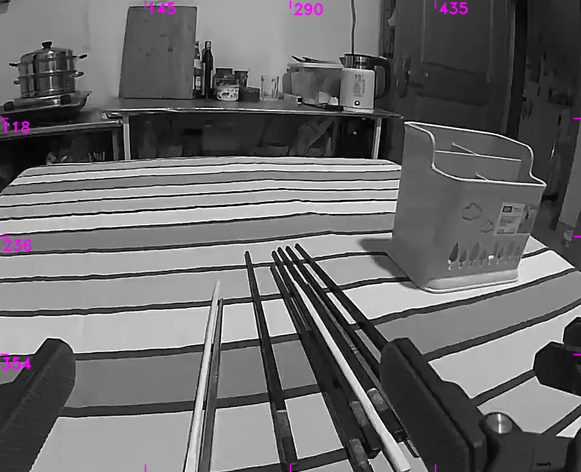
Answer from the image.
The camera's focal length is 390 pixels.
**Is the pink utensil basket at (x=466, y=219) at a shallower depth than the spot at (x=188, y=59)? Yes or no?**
Yes.

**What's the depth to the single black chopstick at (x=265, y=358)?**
257 mm.

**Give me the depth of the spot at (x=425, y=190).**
346 mm.

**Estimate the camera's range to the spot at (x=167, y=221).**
439 mm.

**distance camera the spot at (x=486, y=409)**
220 mm.

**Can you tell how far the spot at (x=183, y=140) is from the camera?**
1635 mm.

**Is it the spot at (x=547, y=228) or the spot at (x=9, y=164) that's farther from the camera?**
The spot at (x=547, y=228).

